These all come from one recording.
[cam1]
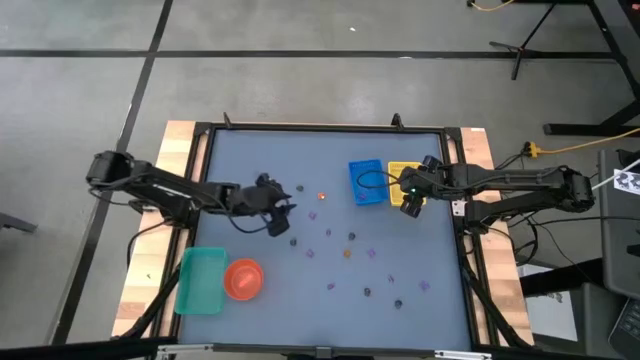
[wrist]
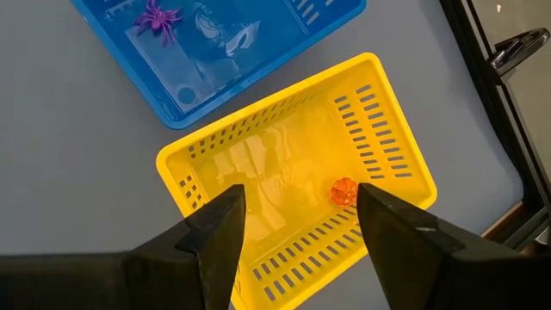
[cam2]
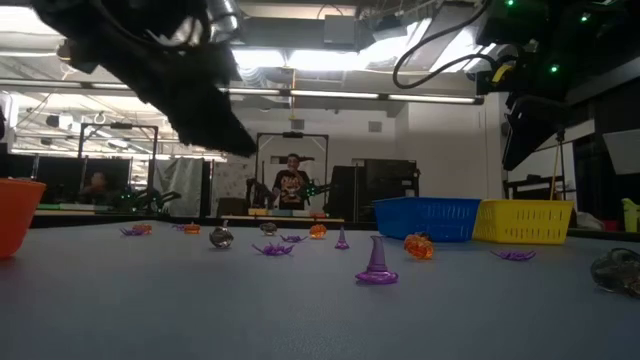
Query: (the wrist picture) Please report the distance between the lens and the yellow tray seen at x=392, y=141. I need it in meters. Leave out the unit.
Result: 0.202
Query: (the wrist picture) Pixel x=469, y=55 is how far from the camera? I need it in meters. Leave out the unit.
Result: 0.276
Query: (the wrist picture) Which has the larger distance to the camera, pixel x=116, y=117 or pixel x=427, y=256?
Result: pixel x=116, y=117
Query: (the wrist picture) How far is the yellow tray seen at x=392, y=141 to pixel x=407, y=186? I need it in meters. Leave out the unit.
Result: 0.036
